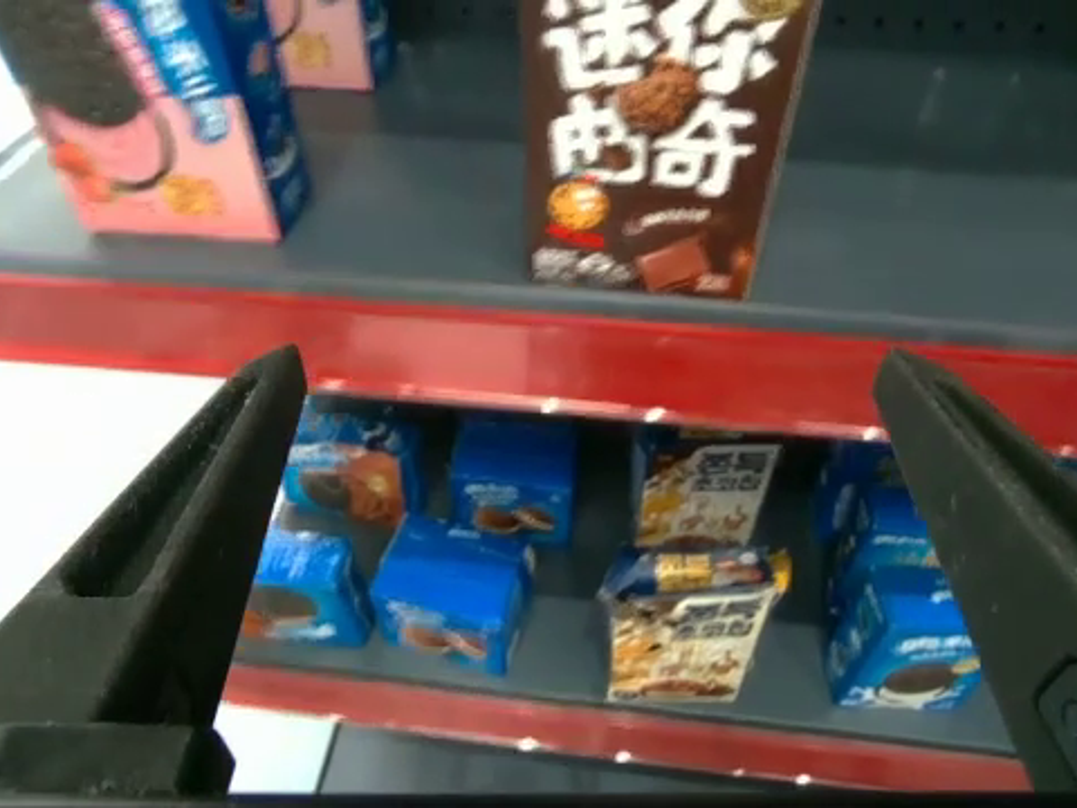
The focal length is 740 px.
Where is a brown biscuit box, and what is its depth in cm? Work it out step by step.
Pixel: (663, 135)
Edge pixels: (530, 150), (784, 150)
Span in pixels = 784 - 530 = 254 px
Real span: about 8.6 cm
Depth = focal length * real span / span in pixels = 740 * 8.6 / 254 = 25.1 cm
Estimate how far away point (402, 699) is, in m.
0.582
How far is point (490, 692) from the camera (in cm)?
57.4
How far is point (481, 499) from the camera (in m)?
0.628
